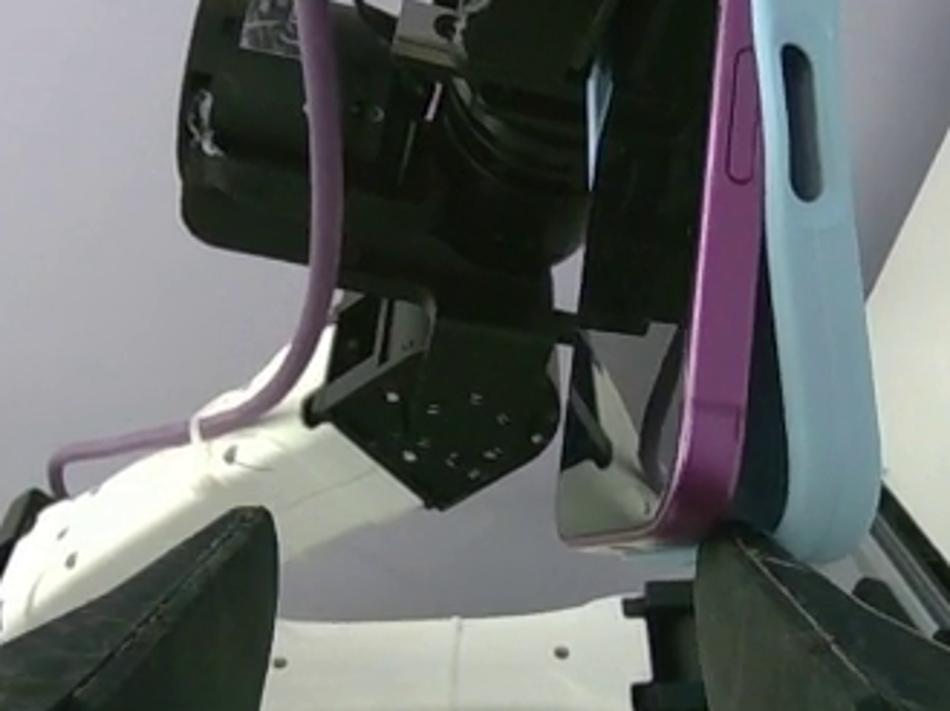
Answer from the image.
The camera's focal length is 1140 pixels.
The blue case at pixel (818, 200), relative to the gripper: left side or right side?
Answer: right
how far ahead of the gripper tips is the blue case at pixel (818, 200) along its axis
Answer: around 2.4 cm
